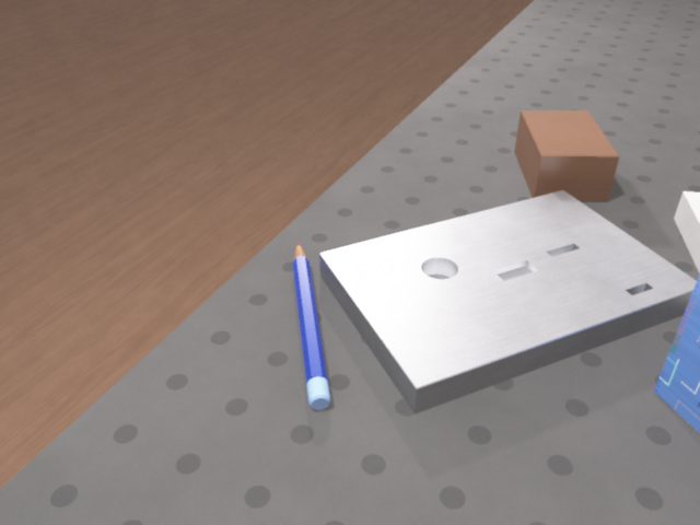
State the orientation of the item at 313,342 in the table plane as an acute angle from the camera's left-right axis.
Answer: 82 deg
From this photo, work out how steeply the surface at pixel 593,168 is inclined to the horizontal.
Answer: 90 deg
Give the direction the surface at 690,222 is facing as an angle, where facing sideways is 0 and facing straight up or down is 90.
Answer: 0 deg
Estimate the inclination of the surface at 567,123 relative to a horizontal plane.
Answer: 0 deg
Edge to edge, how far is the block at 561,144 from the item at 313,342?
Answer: 16.7 cm
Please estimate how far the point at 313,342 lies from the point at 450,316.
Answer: 6.9 cm
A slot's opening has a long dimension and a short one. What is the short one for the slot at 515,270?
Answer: 1.0 cm
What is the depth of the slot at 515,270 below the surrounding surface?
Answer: 0.4 cm
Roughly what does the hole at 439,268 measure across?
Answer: 2.0 cm
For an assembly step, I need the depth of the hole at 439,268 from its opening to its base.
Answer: 1.2 cm
